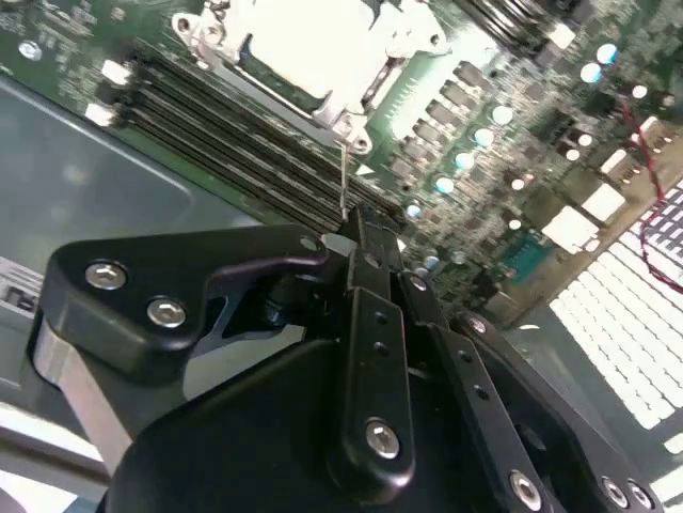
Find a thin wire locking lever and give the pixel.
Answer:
(344,182)

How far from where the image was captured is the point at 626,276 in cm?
18.1

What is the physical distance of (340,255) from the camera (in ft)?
0.401

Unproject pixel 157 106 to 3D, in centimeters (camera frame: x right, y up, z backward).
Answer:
(-8.4, 6.8, -19.4)

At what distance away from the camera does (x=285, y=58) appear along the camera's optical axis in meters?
0.181

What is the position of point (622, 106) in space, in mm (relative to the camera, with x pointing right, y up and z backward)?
(124, 65, -183)

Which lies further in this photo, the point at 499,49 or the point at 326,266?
the point at 499,49

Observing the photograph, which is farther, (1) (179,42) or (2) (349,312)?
(1) (179,42)

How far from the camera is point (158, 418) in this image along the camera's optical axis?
6.4 cm

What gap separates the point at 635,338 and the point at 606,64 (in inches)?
4.71

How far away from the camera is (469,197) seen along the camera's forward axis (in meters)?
0.221

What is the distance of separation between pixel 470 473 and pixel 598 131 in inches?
7.73

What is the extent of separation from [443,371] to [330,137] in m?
0.143

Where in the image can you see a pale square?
(304,44)

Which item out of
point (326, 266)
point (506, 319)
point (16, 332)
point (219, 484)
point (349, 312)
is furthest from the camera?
point (16, 332)

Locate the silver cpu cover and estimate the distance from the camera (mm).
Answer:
(338, 106), 193 mm

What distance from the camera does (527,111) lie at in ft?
0.660

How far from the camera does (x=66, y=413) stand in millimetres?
76

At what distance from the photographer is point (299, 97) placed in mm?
193

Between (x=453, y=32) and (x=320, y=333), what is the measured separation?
0.498 feet
